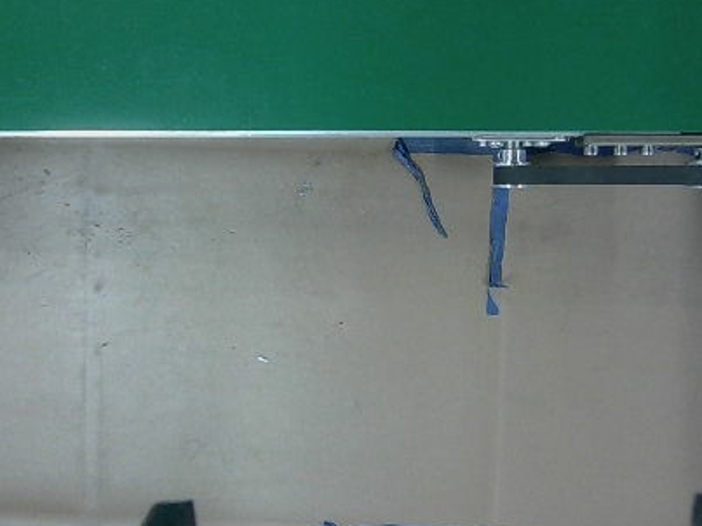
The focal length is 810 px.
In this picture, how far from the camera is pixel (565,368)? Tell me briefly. Approximately 48.7 centimeters.
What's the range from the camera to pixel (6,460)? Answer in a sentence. That's 52.1 centimeters.
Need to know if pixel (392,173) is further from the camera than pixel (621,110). yes
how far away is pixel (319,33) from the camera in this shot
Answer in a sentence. It's 41.0 centimeters away.
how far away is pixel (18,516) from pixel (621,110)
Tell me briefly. 43.6 centimeters or so.
